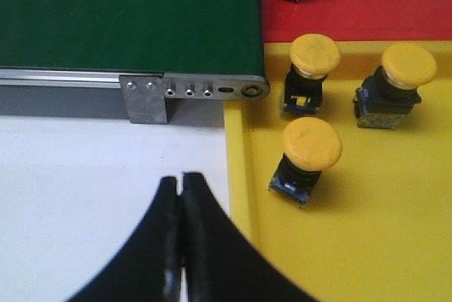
(1) The yellow cap at pixel <313, 145>: how wide? Use inches. Digits only.
Solution: 1.4
(2) From where this photo was taken, how far away is the yellow cap at pixel <313, 145>? Use inches. Digits only.
Solution: 10.7
(3) I'd like the distance from the camera to the yellow tray at pixel <370, 243>. Use inches. Digits only.
Solution: 12.1
